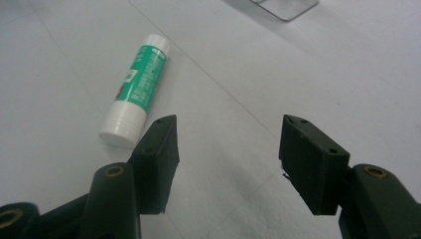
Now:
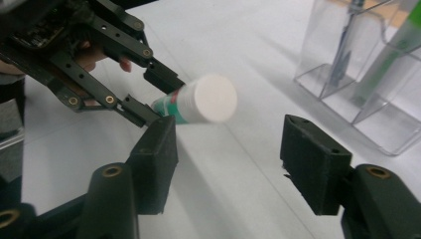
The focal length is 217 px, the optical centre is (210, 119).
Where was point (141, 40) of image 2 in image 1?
moved
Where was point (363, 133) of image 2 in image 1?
[266, 9]
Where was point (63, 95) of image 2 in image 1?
moved
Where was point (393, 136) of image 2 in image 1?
[290, 9]
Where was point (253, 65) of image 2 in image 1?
out of view
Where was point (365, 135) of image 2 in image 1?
[268, 11]
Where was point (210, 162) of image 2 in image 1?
[131, 45]
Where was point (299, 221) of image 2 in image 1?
[206, 74]
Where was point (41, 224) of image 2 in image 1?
on the gripper
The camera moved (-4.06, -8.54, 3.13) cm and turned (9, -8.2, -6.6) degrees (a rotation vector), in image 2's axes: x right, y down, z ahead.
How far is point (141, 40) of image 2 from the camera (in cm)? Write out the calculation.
Match in image 1: it moved, so can't triangulate
Depth by eye ≈ 16.9 cm
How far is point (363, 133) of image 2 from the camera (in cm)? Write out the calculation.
Match in image 1: (266, 9)
Lens distortion: small
Without the rotation = (266, 9) rotated by (-9, 8.2, 6.6) degrees = (306, 53)
Shift in y = 53 − 133 = -80 px
Pixels from centre = 53 − 119 = -66 px
Depth = (focal length × move down − pixels from centre × move ahead) ÷ shift = (217 × (-8.54) − (-66) × 3.13) ÷ (-80) = (-1853.18 − (-206.58)) ÷ (-80) = -1646.6 ÷ (-80) = 20.6 cm
